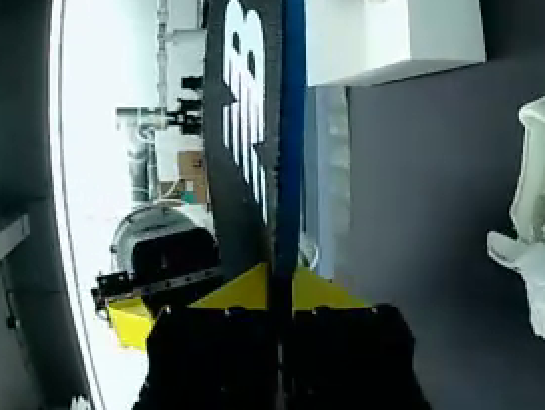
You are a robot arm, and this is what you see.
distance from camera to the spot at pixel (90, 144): 460 centimetres
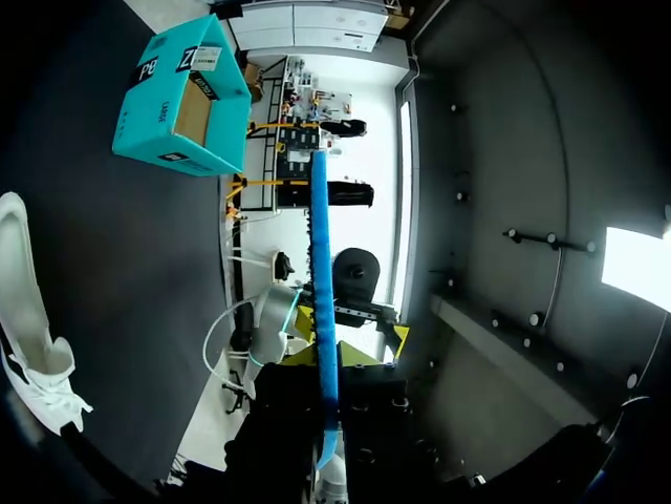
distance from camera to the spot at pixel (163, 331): 40 centimetres
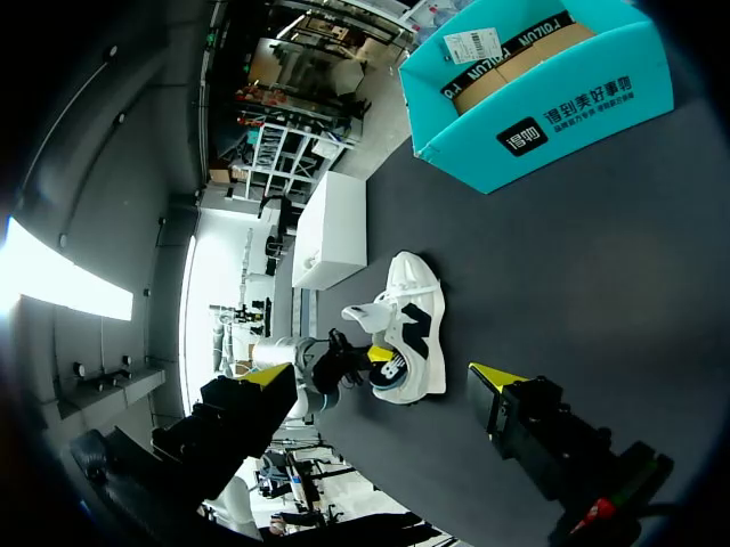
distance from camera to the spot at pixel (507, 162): 27 centimetres
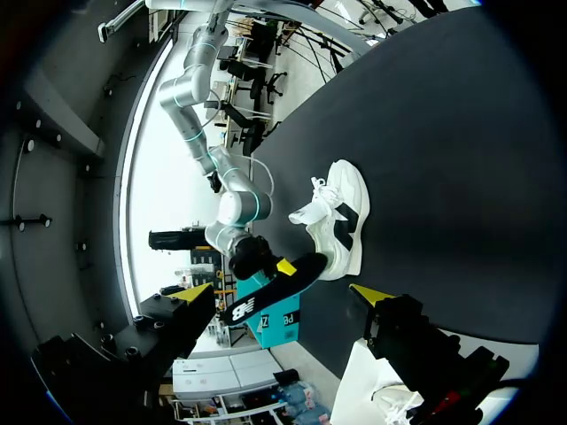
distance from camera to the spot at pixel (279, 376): 191 centimetres
